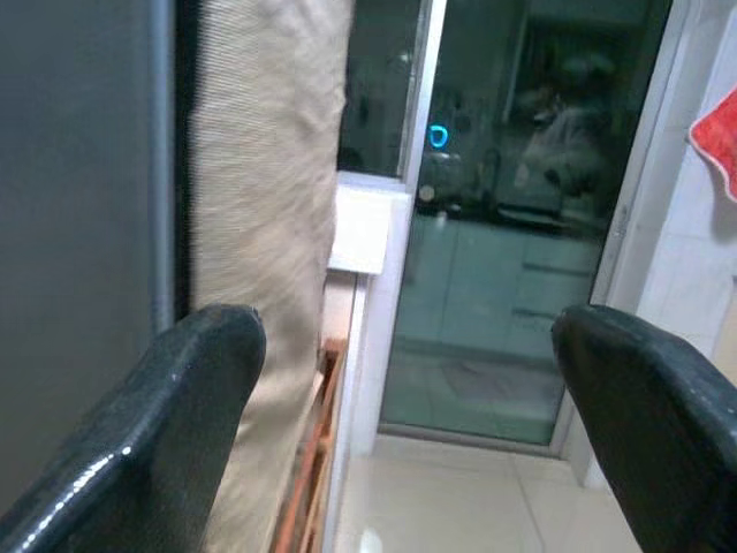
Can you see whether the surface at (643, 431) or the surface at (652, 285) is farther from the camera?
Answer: The farther one is the surface at (652, 285).
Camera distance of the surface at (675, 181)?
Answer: The camera is 101.5 cm from the surface at (675, 181).
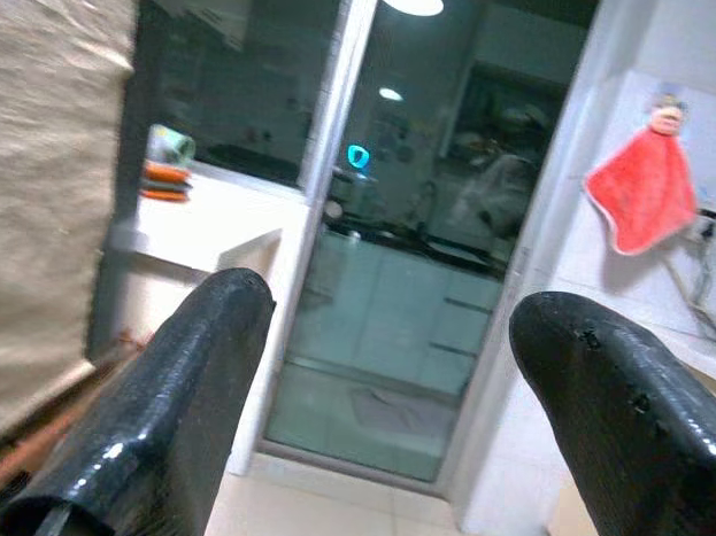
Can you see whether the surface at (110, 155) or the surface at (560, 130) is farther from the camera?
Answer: The farther one is the surface at (560, 130).
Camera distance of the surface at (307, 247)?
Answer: The camera is 117.6 cm from the surface at (307, 247).
